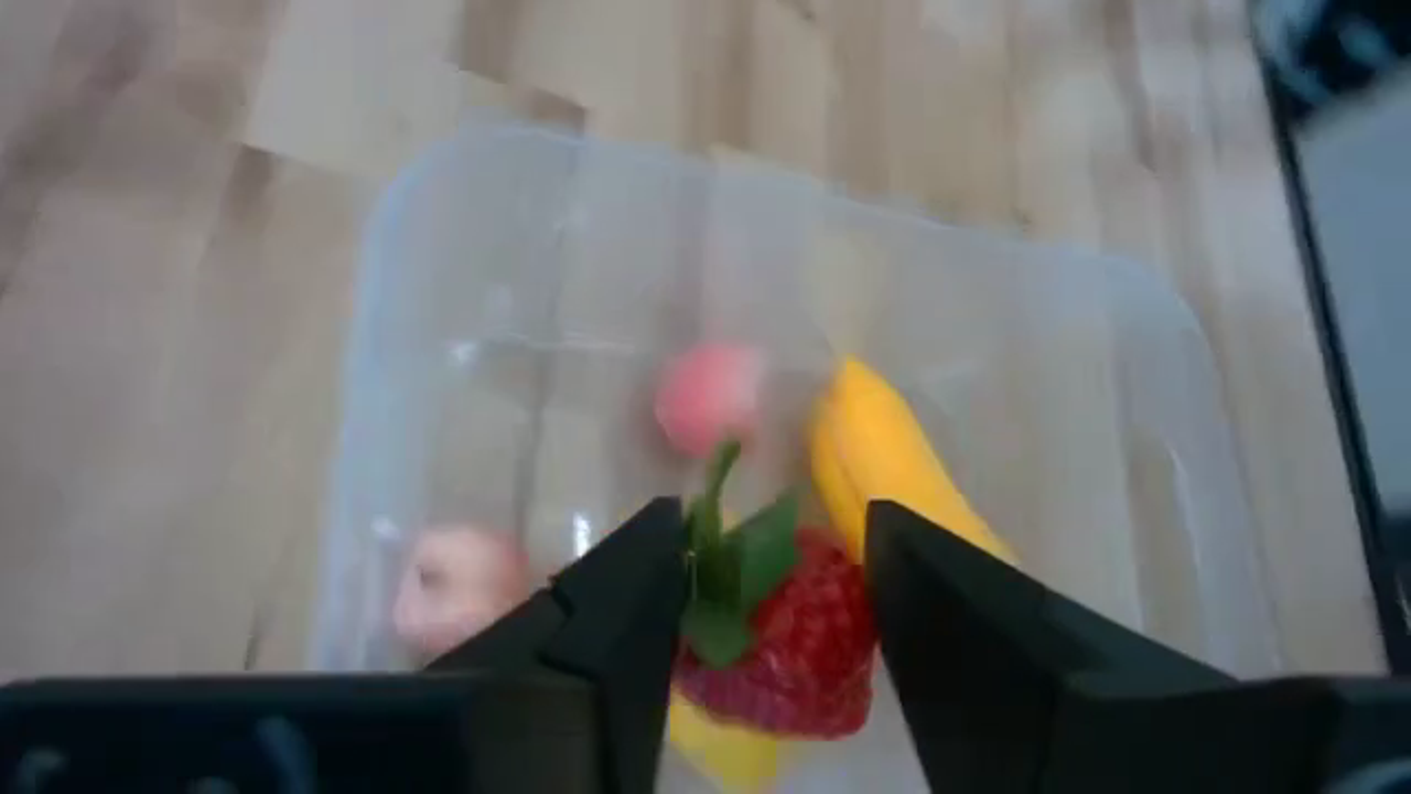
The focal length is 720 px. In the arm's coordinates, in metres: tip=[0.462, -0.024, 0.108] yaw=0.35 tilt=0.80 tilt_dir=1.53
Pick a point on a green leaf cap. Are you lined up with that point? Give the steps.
Green leaf cap: pixel (739, 561)
Spot straight below the gripper: (771, 531)
Gap right in the image ~ -0.005 m
Gap up in the image ~ -0.005 m
Image right, in the arm's axes = (cos(yaw), sin(yaw)) = (cos(0.35), sin(0.35)) = (0.939, 0.343)
Image up, in the arm's axes = (-sin(yaw), cos(yaw)) = (-0.343, 0.939)
Move = gap right * image right + gap up * image up = -0.005 * (0.939, 0.343) + (-0.005) * (-0.343, 0.939) = (-0.003, -0.006) m
New position = tip + move = (0.462, -0.024) + (-0.003, -0.006) = (0.459, -0.030) m
Distance to move = sqrt((-0.003)**2 + (-0.006)**2) = 0.007 m
Lined up (within 0.02 m)? 0.007 < 0.02, so yes
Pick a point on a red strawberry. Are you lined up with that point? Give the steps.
Red strawberry: pixel (799, 647)
Spot straight below the gripper: (771, 531)
Gap right in the image ~ 0.005 m
Gap up in the image ~ -0.017 m
Image right, in the arm's axes = (cos(yaw), sin(yaw)) = (cos(0.35), sin(0.35)) = (0.939, 0.343)
Image up, in the arm's axes = (-sin(yaw), cos(yaw)) = (-0.343, 0.939)
Move = gap right * image right + gap up * image up = 0.005 * (0.939, 0.343) + (-0.017) * (-0.343, 0.939) = (0.011, -0.014) m
New position = tip + move = (0.462, -0.024) + (0.011, -0.014) = (0.473, -0.038) m
Distance to move = sqrt(0.011**2 + (-0.014)**2) = 0.018 m
Lined up (within 0.02 m)? 0.018 < 0.02, so yes
